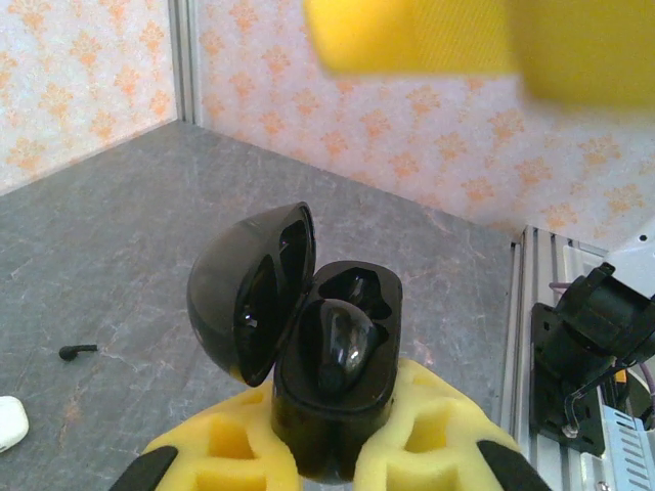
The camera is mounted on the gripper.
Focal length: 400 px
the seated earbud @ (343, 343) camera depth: 0.065 metres.
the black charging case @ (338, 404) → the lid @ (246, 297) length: 0.022 metres.
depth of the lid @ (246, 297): 0.065 metres.
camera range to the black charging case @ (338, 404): 0.061 metres.
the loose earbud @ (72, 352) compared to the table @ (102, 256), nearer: The loose earbud.
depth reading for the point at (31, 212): 0.552 metres.
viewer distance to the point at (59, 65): 0.599 metres.
